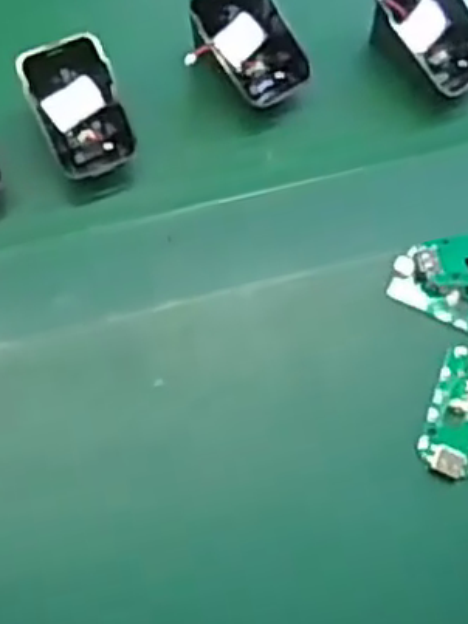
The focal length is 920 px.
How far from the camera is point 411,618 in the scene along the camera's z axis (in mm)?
420

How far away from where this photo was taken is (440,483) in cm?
42.9

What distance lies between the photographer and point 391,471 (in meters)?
0.43

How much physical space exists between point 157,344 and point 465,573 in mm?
173

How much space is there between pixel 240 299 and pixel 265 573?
0.423ft

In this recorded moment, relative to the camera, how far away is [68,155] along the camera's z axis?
466 mm

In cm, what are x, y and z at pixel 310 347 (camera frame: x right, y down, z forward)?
(3.6, 1.7, 44.4)

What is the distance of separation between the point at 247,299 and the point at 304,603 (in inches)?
5.64

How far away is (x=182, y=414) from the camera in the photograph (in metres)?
0.44

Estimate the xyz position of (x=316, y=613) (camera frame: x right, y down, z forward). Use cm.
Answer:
(3.7, 13.8, 42.5)

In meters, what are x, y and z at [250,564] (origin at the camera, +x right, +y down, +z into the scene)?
(0.007, 0.118, 0.430)

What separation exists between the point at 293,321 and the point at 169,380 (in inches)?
2.59

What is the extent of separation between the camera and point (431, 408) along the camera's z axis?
0.44m

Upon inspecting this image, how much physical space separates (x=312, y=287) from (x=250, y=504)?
10.8cm

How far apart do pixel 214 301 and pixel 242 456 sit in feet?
0.24

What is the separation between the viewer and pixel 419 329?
1.491 feet

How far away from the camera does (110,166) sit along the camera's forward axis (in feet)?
1.56

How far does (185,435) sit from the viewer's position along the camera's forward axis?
0.44 metres
